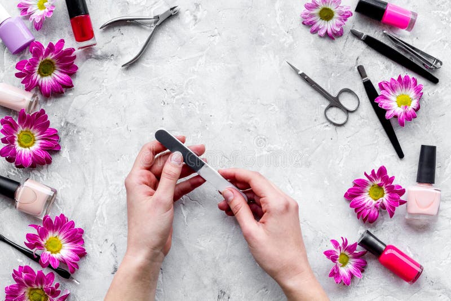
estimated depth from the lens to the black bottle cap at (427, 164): 636 millimetres
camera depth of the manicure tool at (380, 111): 655 millimetres
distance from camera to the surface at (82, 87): 665 millimetres
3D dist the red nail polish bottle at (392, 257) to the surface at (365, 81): 174 millimetres
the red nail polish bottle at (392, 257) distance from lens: 636 millimetres
